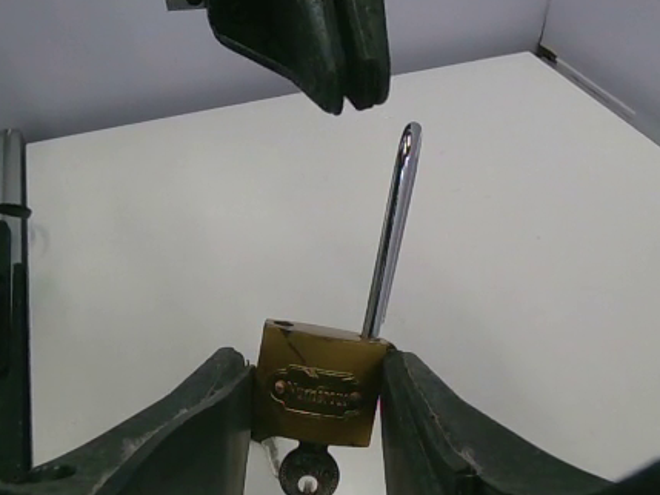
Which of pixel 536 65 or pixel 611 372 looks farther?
pixel 536 65

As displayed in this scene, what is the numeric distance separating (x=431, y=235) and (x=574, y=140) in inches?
10.06

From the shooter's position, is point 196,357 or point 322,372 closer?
point 322,372

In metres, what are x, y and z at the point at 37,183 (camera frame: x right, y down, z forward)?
(-0.322, -0.070, 0.665)

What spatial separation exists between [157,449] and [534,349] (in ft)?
1.479

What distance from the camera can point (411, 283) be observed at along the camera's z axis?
543mm

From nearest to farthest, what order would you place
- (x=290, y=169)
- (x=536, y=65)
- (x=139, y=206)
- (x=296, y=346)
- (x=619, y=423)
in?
(x=296, y=346)
(x=619, y=423)
(x=139, y=206)
(x=290, y=169)
(x=536, y=65)

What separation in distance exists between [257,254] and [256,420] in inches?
17.20

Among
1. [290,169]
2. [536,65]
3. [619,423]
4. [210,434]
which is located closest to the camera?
[210,434]

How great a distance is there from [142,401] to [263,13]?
33.9 cm

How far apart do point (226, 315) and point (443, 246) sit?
215 mm

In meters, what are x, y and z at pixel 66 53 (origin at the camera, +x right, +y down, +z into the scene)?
(-0.306, -0.226, 0.712)

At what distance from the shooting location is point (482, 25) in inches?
34.69

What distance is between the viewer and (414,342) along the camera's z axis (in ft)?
1.614

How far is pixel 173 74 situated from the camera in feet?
2.532

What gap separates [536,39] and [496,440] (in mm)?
952

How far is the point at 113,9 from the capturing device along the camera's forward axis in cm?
70.0

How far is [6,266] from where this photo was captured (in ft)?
1.795

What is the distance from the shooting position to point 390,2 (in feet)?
2.672

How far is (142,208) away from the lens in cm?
62.9

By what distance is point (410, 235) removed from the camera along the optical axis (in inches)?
23.28

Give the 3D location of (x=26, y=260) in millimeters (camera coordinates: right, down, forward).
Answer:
(-289, 13, 572)

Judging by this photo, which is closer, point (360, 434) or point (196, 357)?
point (360, 434)
